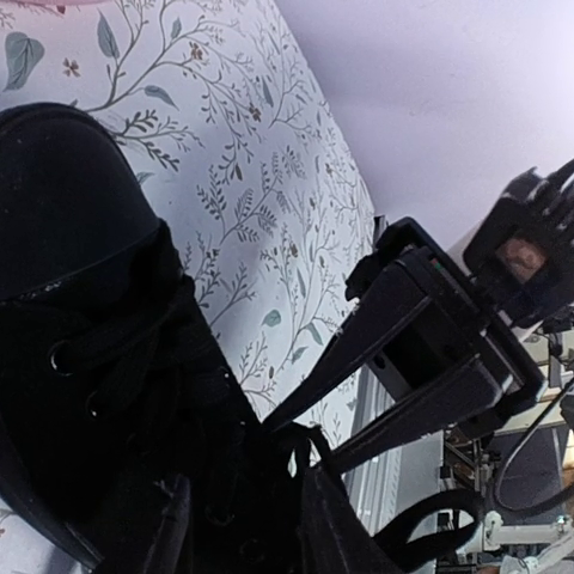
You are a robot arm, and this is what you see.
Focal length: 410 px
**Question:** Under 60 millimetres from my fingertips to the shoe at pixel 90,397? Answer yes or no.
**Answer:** Yes

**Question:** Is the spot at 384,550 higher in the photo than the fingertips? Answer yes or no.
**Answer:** No

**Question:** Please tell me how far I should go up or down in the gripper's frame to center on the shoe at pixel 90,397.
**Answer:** Up: 20 millimetres

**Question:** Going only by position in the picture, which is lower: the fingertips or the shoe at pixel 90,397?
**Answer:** The fingertips

